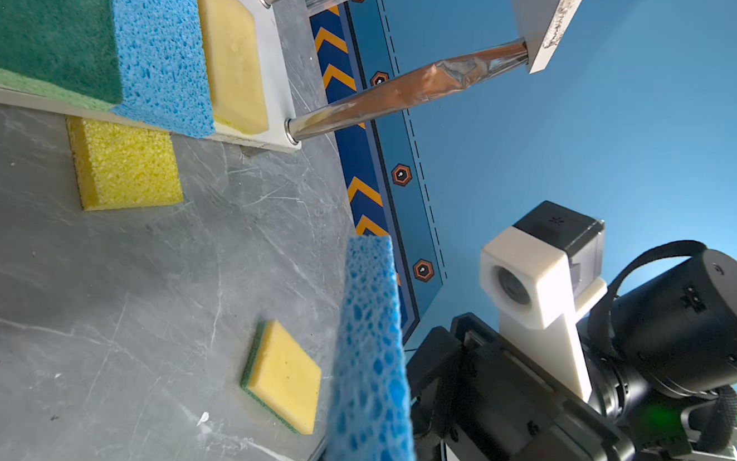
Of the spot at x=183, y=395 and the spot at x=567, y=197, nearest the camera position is the spot at x=183, y=395.
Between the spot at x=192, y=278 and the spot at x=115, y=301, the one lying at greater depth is the spot at x=192, y=278.
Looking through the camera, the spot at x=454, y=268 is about 795 mm away.
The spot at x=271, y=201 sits 491 mm from the camera.
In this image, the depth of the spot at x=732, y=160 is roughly 631 mm.
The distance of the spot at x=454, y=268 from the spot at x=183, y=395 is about 582 mm.
